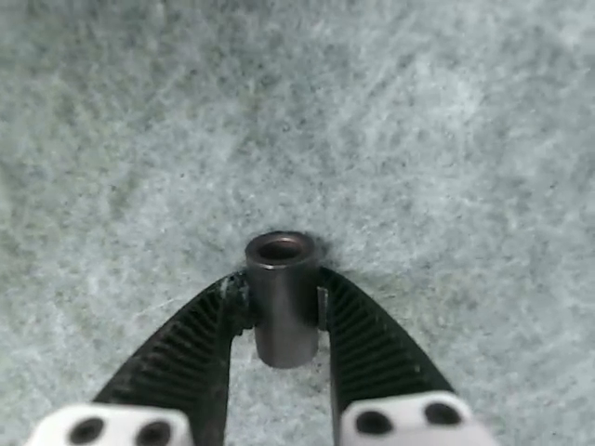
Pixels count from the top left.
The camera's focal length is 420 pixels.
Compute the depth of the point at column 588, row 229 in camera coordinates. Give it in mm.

111 mm.

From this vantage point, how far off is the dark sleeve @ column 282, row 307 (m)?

0.107 m.

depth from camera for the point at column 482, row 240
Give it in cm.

11.4 cm.

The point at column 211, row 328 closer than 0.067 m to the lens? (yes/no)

No.

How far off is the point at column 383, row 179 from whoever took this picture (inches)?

4.2 in.

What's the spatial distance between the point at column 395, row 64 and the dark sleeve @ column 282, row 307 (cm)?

6.3 cm.

